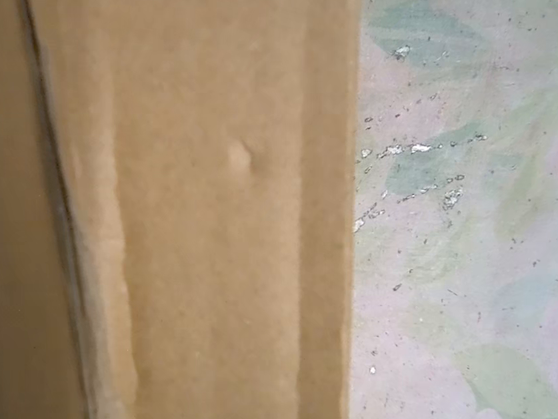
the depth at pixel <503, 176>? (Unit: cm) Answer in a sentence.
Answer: I'd say 23.3 cm.
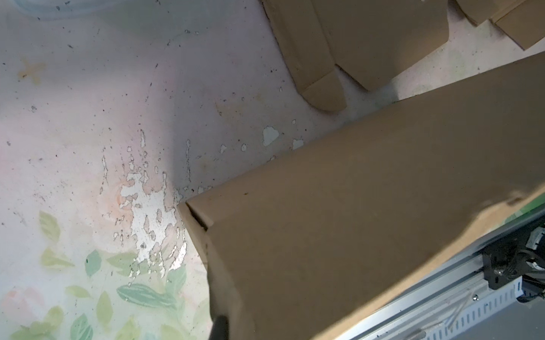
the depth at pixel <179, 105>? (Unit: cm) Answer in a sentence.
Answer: I'd say 24.6 cm.
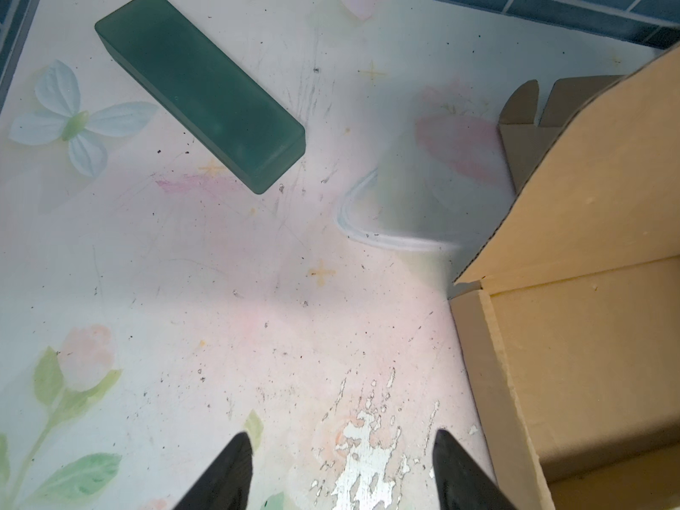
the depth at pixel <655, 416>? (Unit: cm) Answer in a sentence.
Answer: I'd say 25.9 cm.
